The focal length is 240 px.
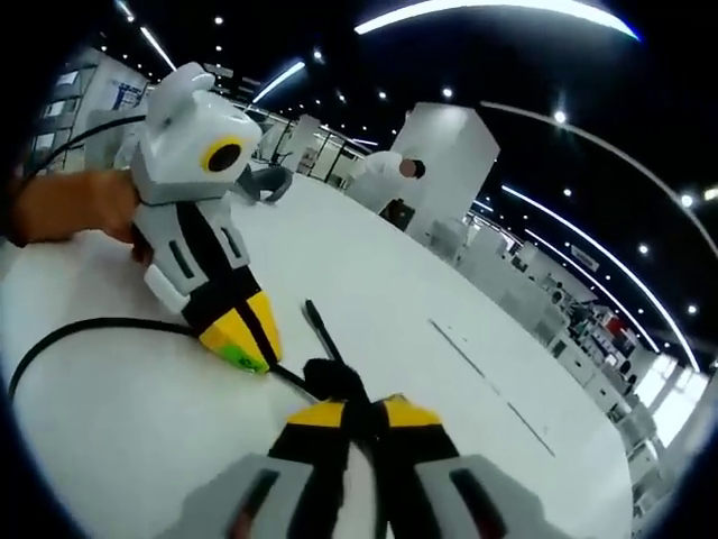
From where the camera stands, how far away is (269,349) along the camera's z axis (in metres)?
0.151

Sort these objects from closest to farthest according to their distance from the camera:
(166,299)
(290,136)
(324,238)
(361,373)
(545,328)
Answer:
1. (166,299)
2. (361,373)
3. (324,238)
4. (545,328)
5. (290,136)

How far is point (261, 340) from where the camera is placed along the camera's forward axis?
0.150m

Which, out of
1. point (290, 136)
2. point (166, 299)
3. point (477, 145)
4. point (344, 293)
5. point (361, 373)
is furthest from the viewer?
point (290, 136)

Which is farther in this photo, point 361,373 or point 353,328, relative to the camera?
point 353,328

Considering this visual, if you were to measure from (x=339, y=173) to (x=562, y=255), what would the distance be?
7.805m

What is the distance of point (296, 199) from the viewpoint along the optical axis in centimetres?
73.0

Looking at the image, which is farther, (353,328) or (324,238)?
(324,238)

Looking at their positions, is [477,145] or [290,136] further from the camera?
[290,136]

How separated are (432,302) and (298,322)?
12.33 inches

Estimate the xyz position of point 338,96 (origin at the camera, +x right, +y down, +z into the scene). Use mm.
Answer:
(-525, -4393, 4150)

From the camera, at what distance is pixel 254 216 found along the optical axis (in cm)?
40.8

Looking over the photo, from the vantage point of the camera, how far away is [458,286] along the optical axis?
0.732 m

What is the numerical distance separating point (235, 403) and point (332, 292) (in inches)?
7.82

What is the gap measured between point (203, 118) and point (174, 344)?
0.141 meters

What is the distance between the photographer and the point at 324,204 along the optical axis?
87.0 cm

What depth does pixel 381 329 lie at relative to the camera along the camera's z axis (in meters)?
0.279

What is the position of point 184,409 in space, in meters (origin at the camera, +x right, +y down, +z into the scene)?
(-0.099, 0.069, 0.092)

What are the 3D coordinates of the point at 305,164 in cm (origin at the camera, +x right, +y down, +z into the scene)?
(-189.6, -416.9, 720.4)

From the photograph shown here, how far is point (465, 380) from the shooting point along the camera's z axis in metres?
0.260

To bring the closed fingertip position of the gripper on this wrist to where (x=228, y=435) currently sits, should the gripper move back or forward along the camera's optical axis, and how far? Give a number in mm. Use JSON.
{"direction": "back", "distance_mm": 32}

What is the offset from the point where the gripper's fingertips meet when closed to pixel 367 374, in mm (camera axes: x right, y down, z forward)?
(-6, 22, 70)

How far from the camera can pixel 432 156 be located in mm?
2712

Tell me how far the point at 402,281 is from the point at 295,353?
0.338m

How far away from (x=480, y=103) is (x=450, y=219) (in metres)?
1.792

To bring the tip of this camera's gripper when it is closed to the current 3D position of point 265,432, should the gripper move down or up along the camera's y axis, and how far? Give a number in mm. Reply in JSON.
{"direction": "down", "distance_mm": 30}

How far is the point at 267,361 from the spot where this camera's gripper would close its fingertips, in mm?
79
